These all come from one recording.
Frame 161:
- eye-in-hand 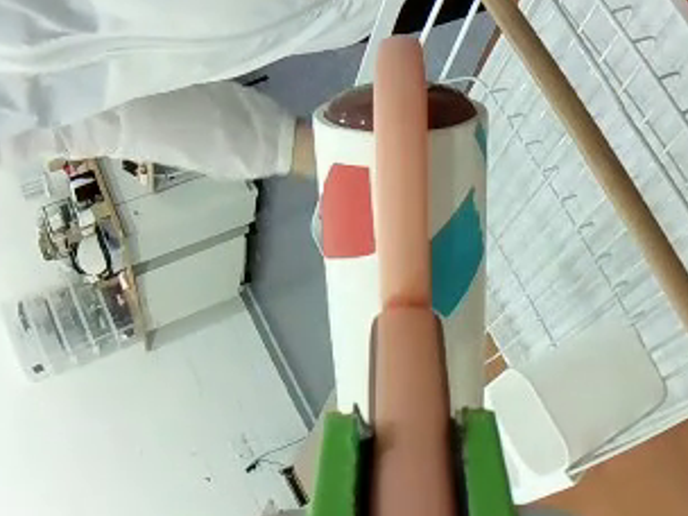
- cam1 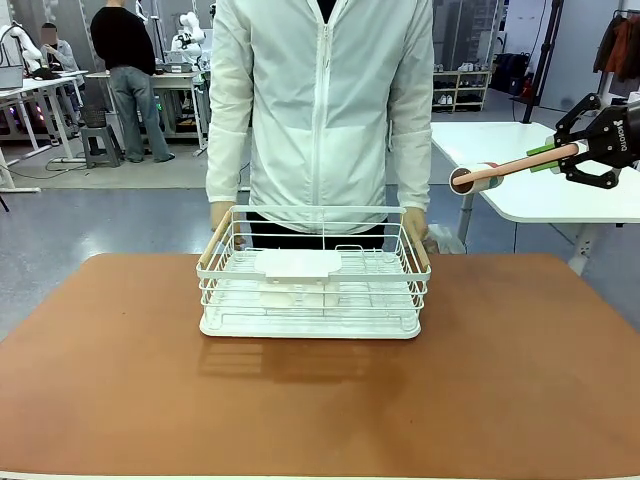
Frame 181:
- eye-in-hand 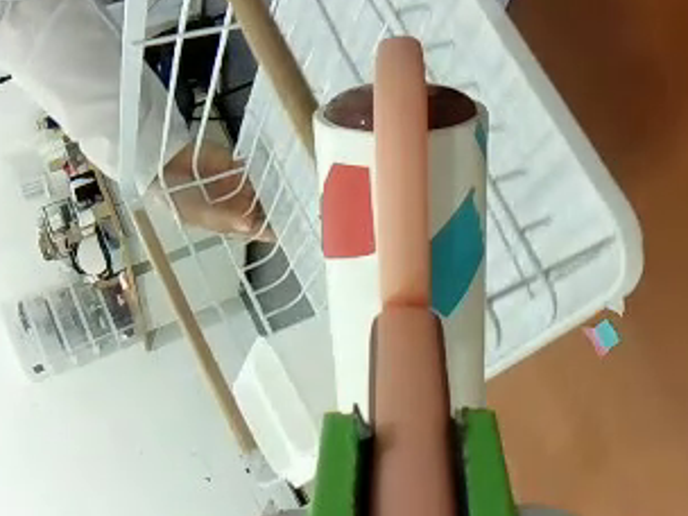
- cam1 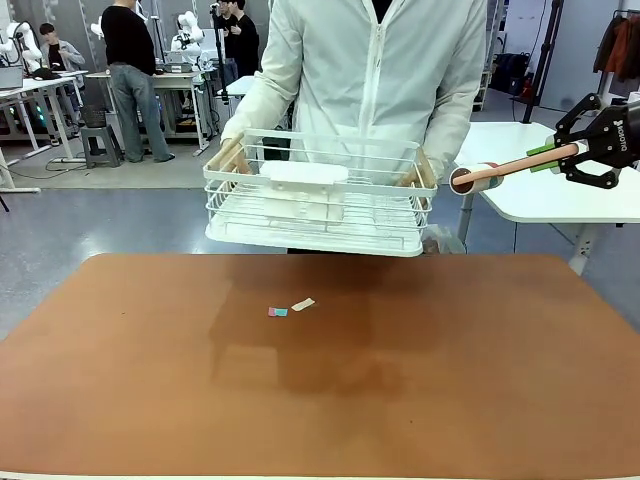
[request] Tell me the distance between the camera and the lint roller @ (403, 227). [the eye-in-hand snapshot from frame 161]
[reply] Looks like 0.17 m.
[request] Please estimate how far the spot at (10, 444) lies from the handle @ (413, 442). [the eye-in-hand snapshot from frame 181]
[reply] Roughly 5.40 m in a straight line.
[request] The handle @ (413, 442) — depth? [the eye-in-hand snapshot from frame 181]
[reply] 0.14 m.
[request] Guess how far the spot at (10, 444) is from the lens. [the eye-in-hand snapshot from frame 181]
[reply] Estimated at 4.94 m.
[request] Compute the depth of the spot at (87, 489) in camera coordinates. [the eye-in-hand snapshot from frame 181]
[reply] Its depth is about 4.92 m.
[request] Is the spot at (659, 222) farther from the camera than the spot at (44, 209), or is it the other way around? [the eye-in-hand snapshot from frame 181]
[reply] the spot at (44, 209)
